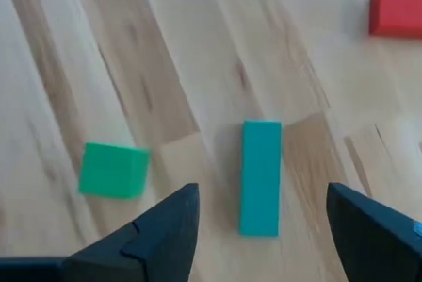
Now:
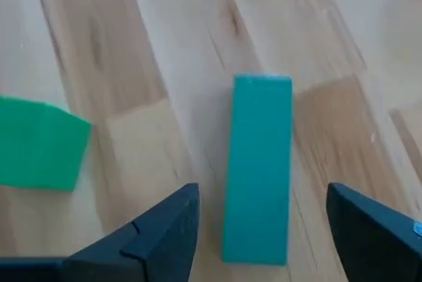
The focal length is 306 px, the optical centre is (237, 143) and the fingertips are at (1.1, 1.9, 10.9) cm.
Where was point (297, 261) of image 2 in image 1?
[284, 234]
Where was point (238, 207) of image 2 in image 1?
[250, 205]
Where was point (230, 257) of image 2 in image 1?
[244, 233]
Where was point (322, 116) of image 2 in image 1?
[301, 141]
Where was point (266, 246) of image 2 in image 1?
[265, 225]
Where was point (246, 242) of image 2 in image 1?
[254, 225]
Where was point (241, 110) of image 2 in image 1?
[249, 143]
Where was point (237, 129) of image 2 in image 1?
[247, 156]
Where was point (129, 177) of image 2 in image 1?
[176, 185]
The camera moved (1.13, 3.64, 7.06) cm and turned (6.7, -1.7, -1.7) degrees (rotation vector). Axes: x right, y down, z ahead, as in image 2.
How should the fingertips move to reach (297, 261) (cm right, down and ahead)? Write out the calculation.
In image 1: (284, 234)
Lens distortion: small, but there's too little parallax to triangulate reliably
Depth by eye ≈ 12.4 cm
Right of the camera = (x − centre x) × depth ÷ focal length = (297 − 237) × 12.4 ÷ 306 = 2.4 cm
Down from the camera = (y − centre y) × depth ÷ focal length = (261 − 143) × 12.4 ÷ 306 = 4.8 cm
Offset = (right, down, depth) − fingertips = (2.4, 4.8, 12.4) − (1.1, 1.9, 10.9) = (1.3, 2.9, 1.5) cm
Between the fingers? no
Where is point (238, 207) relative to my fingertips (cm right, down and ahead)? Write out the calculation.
In image 1: (250, 205)
Lens distortion: small
With the camera's turn undone = (250, 205) rotated by (-6.7, 1.7, 1.7) degrees = (257, 244)
Parallax in y = 244 − 207 = 37 px
Pixels from centre = 244 − 143 = 101 px
Depth = (focal length × move down − pixels from centre × move ahead) ÷ parallax = (306 × 3.64 − 101 × 7.06) ÷ 37 = (1113.84 − 713.06) ÷ 37 = 400.78 ÷ 37 = 10.8 cm
Right of the camera = (x − centre x) × depth ÷ focal length = (238 − 237) × 10.8 ÷ 306 = 0.0 cm
Down from the camera = (y − centre y) × depth ÷ focal length = (207 − 143) × 10.8 ÷ 306 = 2.3 cm
Offset = (right, down, depth) − fingertips = (0.0, 2.3, 10.8) − (1.1, 1.9, 10.9) = (-1.1, 0.4, -0.1) cm
Between the fingers? yes
